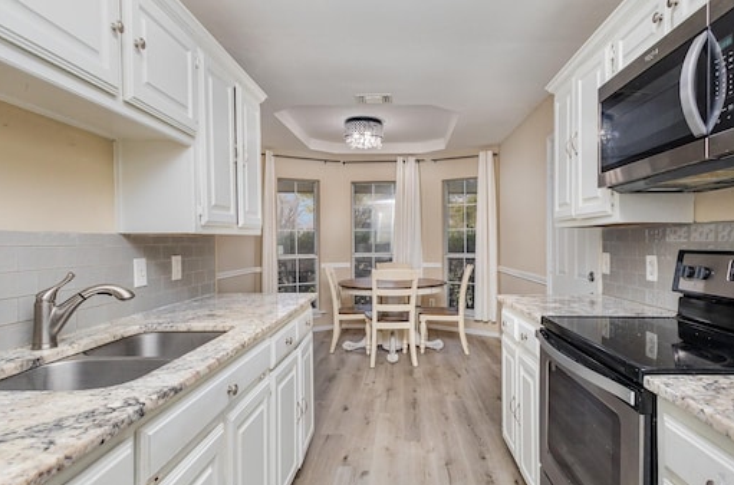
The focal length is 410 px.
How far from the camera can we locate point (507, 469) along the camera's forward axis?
2111 mm

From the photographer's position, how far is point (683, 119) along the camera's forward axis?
115 cm

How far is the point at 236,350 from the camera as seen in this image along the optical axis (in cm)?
132

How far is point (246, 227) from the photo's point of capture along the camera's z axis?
2.31m

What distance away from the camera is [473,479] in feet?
6.72

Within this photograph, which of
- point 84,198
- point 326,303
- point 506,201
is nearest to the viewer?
point 84,198

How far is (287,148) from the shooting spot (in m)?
4.99

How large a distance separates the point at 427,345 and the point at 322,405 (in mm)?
1706

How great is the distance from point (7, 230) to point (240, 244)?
326 cm

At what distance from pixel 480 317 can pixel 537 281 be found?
148 cm

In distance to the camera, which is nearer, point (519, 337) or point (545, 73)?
point (519, 337)

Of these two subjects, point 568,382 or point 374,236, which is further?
point 374,236

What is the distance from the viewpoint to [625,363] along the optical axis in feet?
3.34

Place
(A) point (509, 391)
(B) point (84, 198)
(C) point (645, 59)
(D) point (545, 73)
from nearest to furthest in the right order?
(C) point (645, 59)
(B) point (84, 198)
(A) point (509, 391)
(D) point (545, 73)

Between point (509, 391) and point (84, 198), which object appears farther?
point (509, 391)

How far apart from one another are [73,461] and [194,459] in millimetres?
478

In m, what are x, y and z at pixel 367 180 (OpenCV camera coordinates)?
(0.02, -0.82, 5.48)

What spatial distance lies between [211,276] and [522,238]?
2.88m

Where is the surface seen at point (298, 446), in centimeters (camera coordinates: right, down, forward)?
(-33, 101, 206)

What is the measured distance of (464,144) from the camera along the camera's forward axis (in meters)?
4.79

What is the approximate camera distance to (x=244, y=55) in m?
2.59

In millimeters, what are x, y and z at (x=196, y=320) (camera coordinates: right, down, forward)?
(-675, 315, 1711)

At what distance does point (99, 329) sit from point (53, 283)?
23 centimetres
